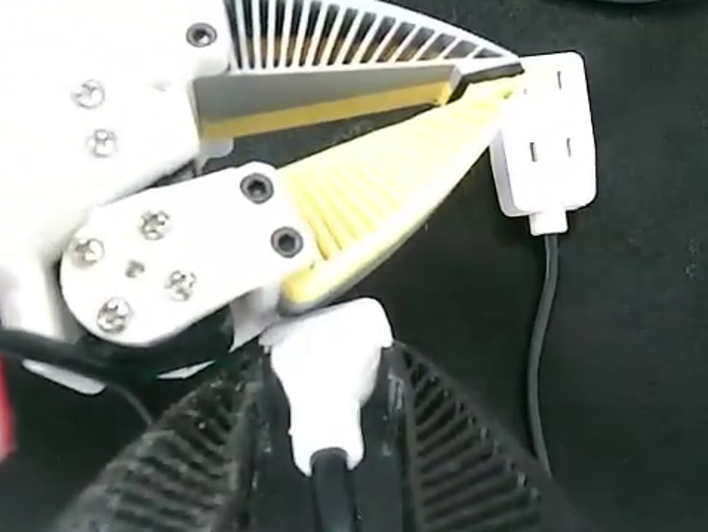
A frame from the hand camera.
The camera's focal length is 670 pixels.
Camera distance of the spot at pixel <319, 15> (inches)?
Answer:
5.8 inches.
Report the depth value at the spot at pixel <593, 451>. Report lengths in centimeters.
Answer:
23.5 centimeters.
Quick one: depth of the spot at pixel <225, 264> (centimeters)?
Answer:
11.7 centimeters.
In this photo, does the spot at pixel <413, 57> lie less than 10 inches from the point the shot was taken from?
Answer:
Yes.
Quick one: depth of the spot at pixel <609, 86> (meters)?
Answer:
0.235 meters.
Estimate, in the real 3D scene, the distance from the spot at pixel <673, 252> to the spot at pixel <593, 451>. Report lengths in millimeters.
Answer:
76 millimeters.
